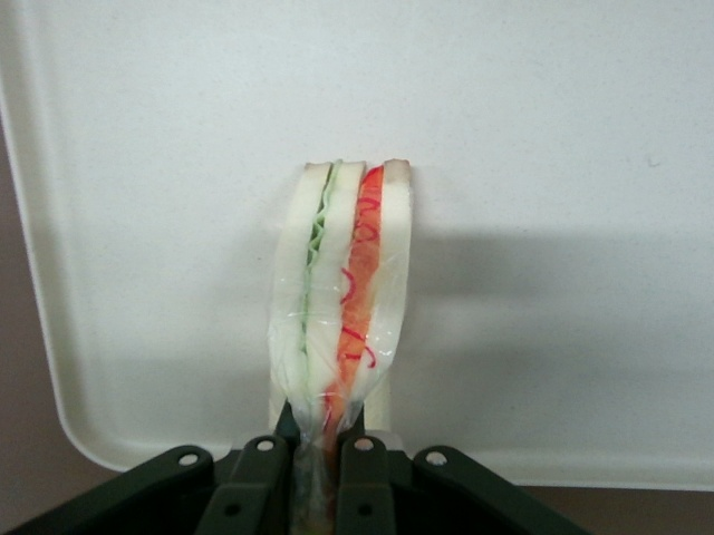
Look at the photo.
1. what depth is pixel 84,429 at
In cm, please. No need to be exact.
about 23 cm
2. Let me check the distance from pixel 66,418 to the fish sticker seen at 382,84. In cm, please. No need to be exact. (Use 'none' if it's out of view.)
none
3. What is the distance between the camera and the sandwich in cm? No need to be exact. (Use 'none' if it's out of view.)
about 14 cm
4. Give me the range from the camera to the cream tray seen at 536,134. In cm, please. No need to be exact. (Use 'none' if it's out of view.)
about 18 cm
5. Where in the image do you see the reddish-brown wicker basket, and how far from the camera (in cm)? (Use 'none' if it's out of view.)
none
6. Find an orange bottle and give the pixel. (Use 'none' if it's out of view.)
none
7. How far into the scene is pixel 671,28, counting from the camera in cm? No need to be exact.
about 17 cm
